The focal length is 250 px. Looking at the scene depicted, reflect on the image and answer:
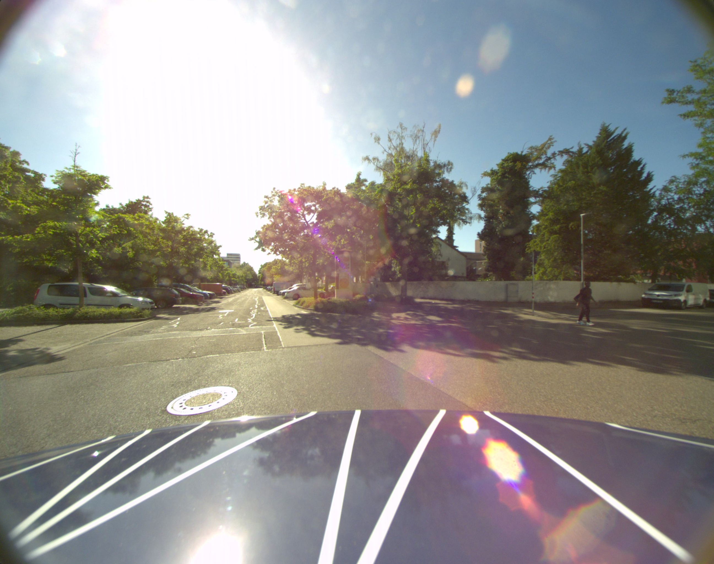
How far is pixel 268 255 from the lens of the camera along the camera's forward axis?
17.8m

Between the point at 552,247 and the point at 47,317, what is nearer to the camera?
the point at 47,317

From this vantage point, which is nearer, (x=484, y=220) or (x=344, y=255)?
(x=344, y=255)

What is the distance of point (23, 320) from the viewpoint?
374 inches

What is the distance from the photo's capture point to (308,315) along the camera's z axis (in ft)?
43.9

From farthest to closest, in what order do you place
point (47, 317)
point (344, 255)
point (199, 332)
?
point (344, 255)
point (47, 317)
point (199, 332)

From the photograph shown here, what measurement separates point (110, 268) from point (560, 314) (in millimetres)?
43995

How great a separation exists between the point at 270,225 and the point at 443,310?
12.6 meters

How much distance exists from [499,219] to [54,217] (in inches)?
902

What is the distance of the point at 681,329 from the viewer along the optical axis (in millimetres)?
9624

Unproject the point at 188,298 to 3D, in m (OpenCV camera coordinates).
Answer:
(-14.88, 1.21, 21.88)

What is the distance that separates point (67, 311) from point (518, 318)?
66.9 feet

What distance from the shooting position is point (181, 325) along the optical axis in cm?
1045

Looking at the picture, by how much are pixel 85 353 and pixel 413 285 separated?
20.8 m

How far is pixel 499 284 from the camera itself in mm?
19336

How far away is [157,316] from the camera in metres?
13.4

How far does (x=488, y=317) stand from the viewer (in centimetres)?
1245

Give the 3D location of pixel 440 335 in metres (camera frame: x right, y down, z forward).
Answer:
(2.71, 1.69, 8.34)

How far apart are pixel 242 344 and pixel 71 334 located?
262 inches

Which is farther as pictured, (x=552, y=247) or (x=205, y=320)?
(x=552, y=247)

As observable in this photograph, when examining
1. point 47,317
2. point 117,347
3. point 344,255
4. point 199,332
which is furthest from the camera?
point 344,255

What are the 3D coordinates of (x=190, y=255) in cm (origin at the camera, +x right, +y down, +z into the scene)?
(-1430, -251, 2136)

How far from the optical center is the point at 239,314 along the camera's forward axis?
1393 cm
